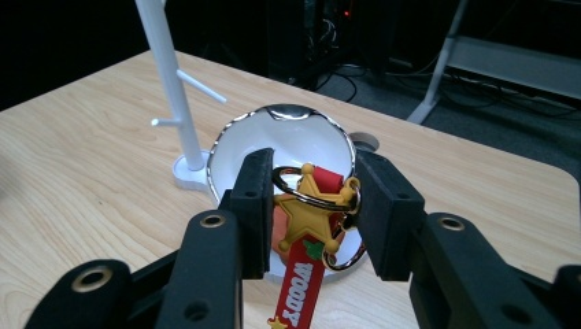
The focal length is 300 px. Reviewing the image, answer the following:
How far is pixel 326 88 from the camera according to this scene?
1793 millimetres

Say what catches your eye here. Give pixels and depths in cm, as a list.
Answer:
- keychain (311,221): 9.6 cm

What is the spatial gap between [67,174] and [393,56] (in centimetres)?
201.8

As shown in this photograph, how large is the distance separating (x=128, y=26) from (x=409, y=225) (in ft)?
3.817

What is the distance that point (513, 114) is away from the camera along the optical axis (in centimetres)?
158.2

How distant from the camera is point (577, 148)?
4.504 ft

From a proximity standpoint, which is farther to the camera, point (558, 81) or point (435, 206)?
point (558, 81)

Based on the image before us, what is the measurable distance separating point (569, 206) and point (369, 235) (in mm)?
377

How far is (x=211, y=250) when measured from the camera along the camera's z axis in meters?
0.061

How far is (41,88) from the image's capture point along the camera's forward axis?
84.5cm

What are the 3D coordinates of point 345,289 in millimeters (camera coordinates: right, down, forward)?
(50, 113, 267)

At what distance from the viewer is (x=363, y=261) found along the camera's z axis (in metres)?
0.284

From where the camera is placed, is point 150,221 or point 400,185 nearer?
point 400,185

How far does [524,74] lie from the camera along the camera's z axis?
4.283ft

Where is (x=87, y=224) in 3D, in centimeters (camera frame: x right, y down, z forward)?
(-22.4, 6.6, 32.7)

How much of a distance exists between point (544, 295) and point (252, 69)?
1.759 m

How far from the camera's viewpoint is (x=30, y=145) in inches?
16.93

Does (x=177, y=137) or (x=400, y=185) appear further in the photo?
(x=177, y=137)
